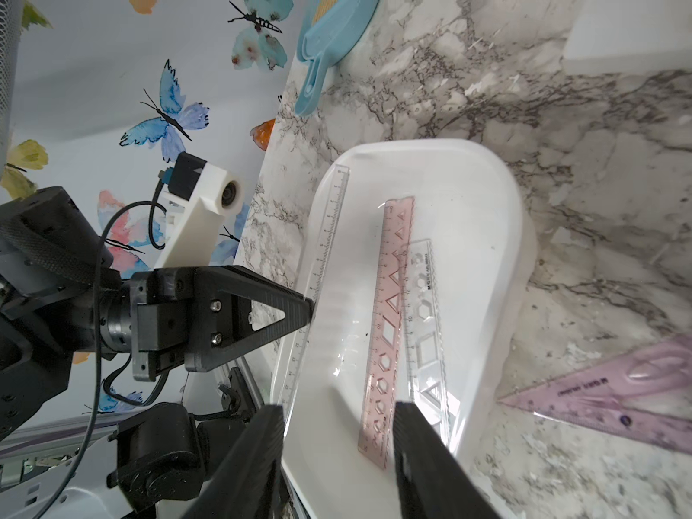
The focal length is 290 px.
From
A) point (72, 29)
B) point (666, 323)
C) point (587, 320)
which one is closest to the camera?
point (666, 323)

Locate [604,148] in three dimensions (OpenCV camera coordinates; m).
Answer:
(0.139, -0.056, 0.164)

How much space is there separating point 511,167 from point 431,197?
55mm

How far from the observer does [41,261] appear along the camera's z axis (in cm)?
16.3

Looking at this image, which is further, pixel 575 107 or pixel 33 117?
pixel 33 117

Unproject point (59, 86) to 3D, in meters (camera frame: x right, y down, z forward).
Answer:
(-0.387, -0.217, 0.367)

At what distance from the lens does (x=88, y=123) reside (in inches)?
15.69

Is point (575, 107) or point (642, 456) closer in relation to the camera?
point (642, 456)

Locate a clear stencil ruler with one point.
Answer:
[425, 324]

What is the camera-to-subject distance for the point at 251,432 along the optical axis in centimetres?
7.7

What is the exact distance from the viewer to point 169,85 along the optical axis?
0.433 meters

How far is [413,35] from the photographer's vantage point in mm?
273

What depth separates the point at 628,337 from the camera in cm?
14.9

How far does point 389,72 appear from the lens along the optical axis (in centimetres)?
29.1

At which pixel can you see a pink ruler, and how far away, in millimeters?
(389, 324), 248 millimeters

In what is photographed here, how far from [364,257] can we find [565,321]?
0.153 metres

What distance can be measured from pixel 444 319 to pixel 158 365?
0.188 m

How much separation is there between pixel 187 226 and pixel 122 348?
8.9cm

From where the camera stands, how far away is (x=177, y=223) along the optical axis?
0.615ft
